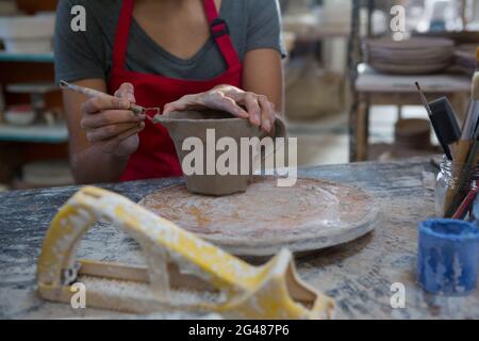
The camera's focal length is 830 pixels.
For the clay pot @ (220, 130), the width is 0.5 ft.
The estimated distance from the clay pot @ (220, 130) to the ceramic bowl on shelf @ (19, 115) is 5.0 ft.
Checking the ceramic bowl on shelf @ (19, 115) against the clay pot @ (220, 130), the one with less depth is the clay pot.
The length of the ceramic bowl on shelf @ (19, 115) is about 0.3 ft.
